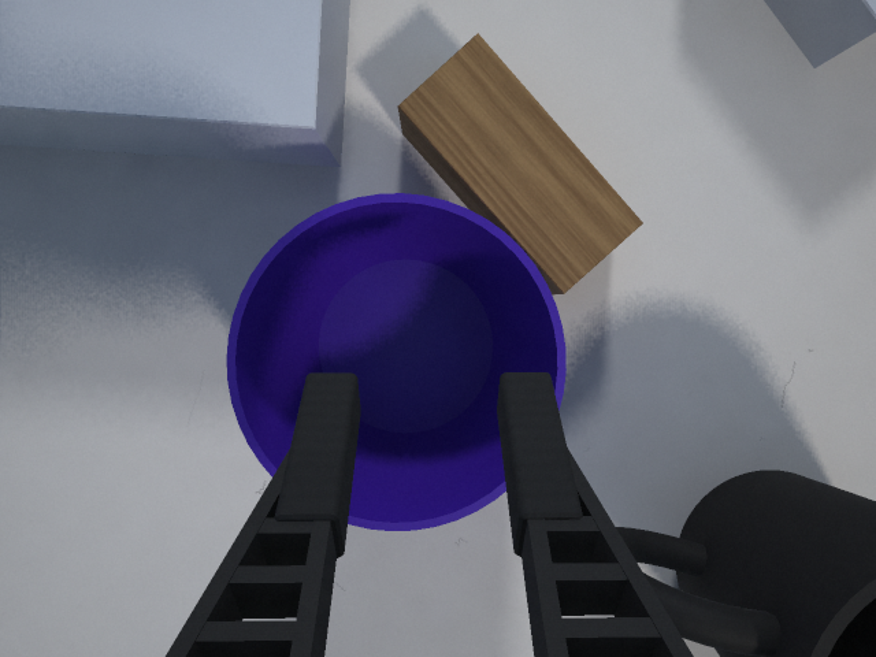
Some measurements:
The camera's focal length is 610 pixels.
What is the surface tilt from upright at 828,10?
0 deg
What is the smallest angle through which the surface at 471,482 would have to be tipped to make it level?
86 deg
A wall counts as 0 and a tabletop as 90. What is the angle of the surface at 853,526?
3 deg
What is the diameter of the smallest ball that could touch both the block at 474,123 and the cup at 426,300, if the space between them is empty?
0.007 m
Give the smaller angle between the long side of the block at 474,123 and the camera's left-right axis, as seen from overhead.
48 deg
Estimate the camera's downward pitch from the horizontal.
87 deg
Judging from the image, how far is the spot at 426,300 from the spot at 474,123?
0.057 m
